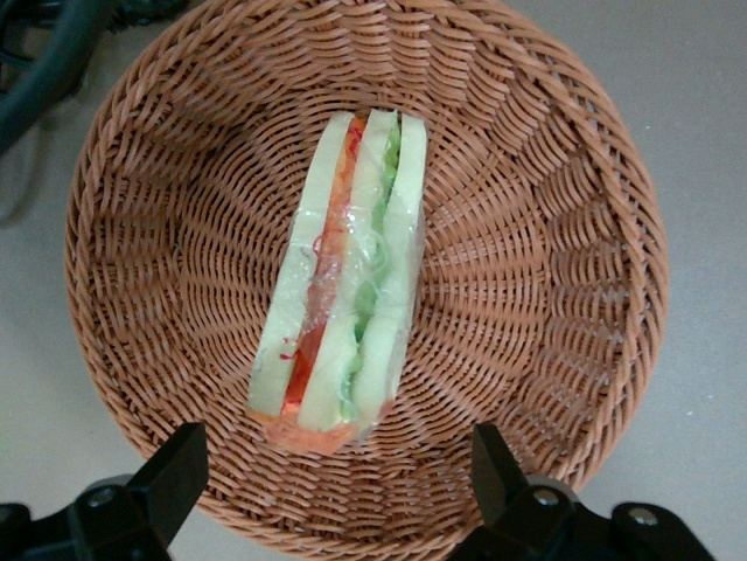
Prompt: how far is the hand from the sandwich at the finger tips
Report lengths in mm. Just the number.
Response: 50

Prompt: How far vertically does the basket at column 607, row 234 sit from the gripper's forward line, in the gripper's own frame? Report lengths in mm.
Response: up by 69

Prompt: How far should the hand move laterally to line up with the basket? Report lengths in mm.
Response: right by 113

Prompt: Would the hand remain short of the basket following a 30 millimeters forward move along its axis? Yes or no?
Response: yes

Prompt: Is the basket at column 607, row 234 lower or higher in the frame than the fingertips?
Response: higher

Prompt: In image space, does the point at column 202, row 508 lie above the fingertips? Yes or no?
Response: no

